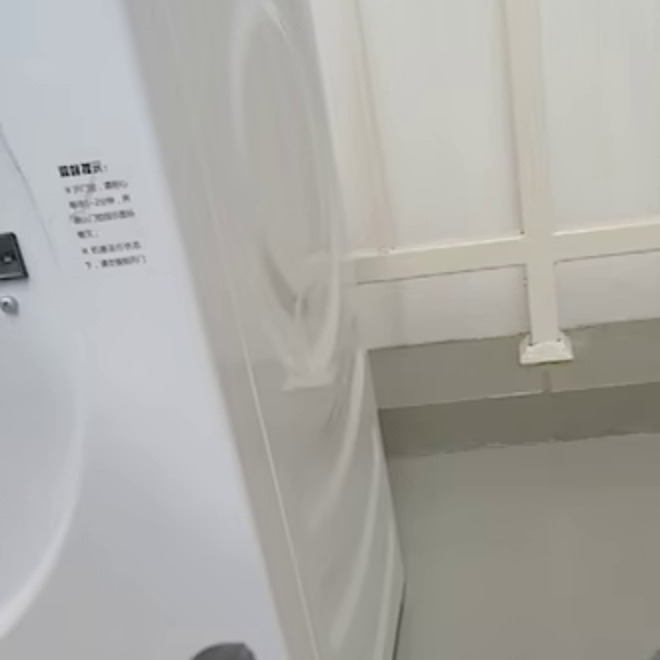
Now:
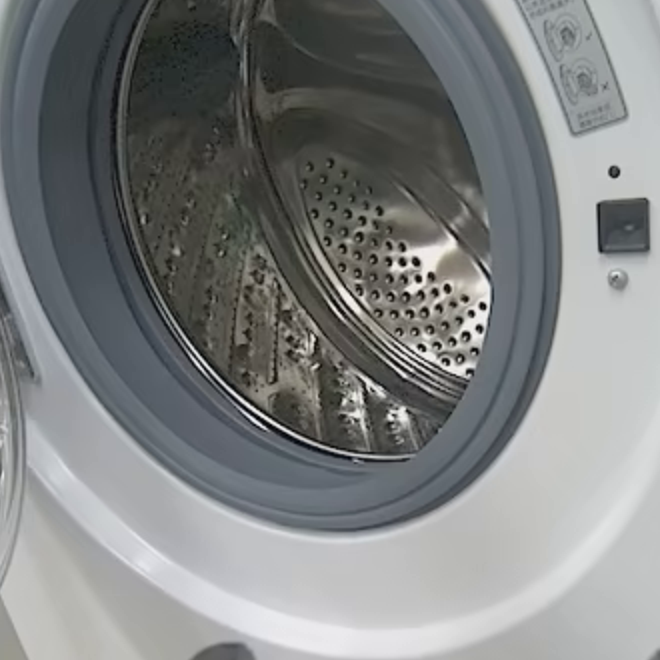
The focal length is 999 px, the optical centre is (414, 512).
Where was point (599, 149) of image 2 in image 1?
out of view
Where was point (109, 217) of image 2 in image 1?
out of view
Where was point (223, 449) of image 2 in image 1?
out of view
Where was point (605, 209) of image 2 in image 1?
out of view
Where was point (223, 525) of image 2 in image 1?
out of view
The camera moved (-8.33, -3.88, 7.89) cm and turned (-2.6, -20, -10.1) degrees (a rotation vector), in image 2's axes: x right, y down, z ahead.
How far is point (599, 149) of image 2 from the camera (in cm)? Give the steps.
Match in image 1: out of view, so can't triangulate
Depth by eye ≈ 38.9 cm
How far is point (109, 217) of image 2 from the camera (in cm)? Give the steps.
Match in image 1: out of view, so can't triangulate
Depth by eye ≈ 55.8 cm
